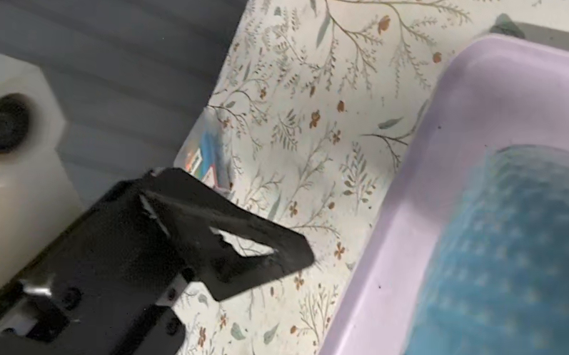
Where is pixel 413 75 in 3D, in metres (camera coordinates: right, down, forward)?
(0.095, -0.071, 0.338)

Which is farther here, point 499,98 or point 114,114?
point 114,114

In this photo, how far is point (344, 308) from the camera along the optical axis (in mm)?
330

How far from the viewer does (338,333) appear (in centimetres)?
33.4

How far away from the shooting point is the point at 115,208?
0.228 metres

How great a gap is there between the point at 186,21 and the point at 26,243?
569 millimetres

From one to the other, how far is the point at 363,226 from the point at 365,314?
60 millimetres

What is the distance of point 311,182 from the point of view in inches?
16.75

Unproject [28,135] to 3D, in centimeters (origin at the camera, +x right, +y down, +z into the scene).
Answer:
(-8.3, -1.4, 18.6)

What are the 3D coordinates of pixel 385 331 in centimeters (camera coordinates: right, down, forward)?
(6.6, 9.1, 30.2)

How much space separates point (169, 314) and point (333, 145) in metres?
0.209

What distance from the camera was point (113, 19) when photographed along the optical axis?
700mm

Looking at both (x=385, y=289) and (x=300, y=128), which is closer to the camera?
(x=385, y=289)

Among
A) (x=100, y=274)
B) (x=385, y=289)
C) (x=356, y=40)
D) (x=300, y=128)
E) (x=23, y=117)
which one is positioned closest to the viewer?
(x=23, y=117)

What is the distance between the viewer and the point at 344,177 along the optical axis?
0.385 metres

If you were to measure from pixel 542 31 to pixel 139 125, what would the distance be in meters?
0.624

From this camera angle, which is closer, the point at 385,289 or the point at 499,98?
the point at 499,98

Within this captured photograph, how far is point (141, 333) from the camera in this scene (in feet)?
0.760

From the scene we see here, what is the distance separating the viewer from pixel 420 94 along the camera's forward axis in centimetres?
32.7

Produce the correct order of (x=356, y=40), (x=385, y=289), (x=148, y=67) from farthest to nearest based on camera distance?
(x=148, y=67), (x=356, y=40), (x=385, y=289)

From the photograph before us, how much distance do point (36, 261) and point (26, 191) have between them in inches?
1.13

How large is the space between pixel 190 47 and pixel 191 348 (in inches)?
15.84

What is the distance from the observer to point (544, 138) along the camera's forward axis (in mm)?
229
